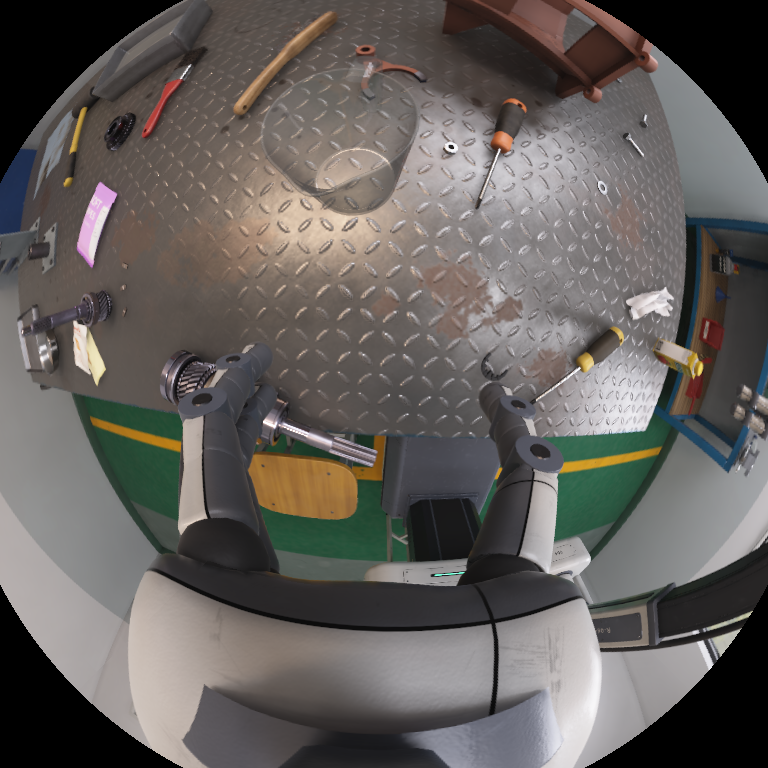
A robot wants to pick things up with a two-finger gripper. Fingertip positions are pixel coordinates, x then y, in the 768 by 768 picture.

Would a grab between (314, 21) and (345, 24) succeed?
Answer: No

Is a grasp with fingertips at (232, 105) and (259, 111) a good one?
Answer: No

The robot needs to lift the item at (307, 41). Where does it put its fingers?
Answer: [[273, 57], [304, 59]]

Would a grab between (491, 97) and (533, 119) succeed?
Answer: No

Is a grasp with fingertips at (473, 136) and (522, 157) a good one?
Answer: Yes

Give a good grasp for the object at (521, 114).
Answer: [[484, 136], [514, 150]]

